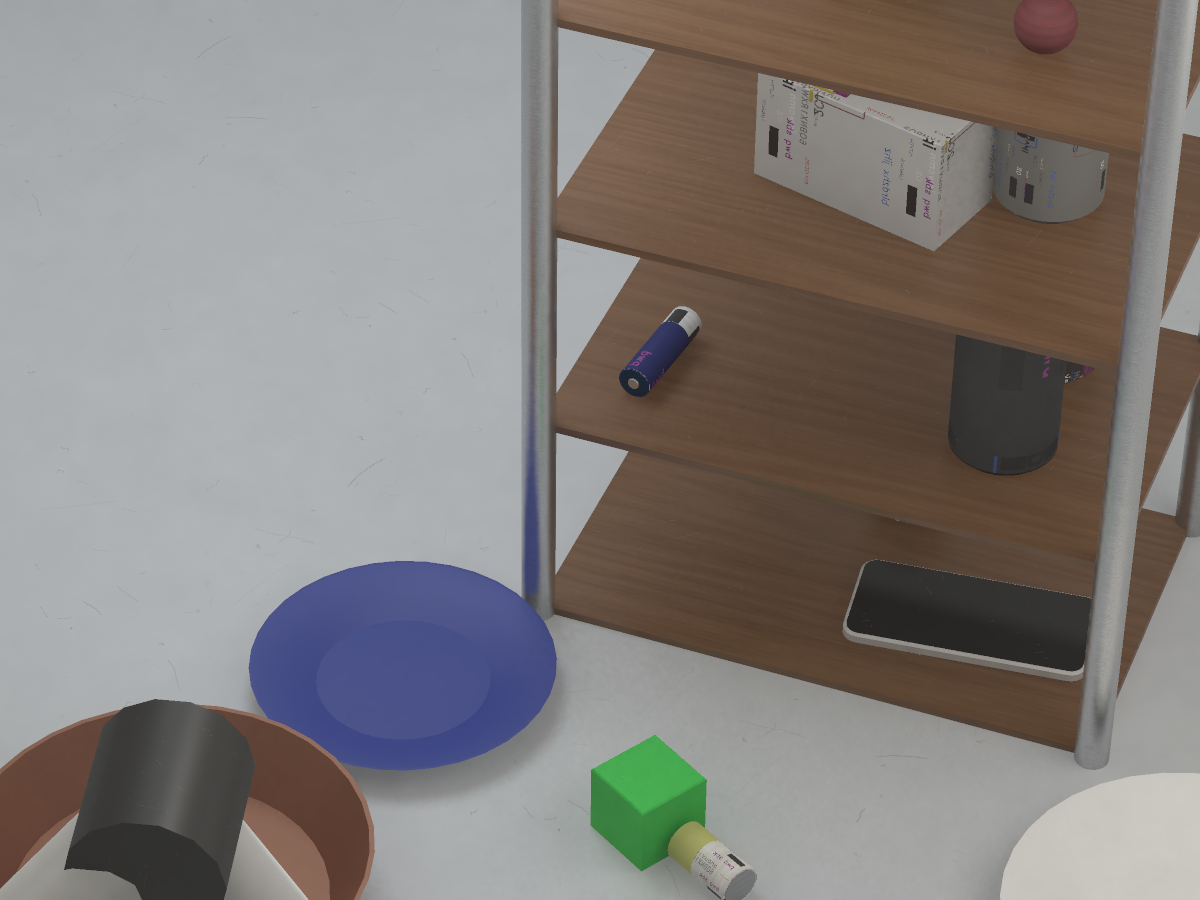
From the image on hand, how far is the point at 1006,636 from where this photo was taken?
272.1cm

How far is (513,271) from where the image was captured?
301.9 centimetres

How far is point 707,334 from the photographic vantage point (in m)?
2.72

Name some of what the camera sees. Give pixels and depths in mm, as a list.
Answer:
- plate (404, 664): 2710 mm

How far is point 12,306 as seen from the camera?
2.98m

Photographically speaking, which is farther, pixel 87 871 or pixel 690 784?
pixel 690 784

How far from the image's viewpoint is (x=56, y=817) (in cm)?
260.2

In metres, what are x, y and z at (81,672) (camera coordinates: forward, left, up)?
(2.707, 0.319, -0.137)

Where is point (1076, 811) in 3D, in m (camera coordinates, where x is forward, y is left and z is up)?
(2.595, -0.281, -0.213)

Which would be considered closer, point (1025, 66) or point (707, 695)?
point (1025, 66)

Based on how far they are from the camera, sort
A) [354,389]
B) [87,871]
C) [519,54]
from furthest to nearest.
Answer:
[519,54], [354,389], [87,871]

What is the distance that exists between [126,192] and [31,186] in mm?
67

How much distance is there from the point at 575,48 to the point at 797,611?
2.078ft

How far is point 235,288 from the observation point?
3.00m

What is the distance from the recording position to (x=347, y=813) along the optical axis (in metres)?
2.57

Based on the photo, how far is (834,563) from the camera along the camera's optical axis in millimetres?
2784

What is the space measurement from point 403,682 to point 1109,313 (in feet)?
1.65

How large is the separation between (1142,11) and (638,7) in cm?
28.3
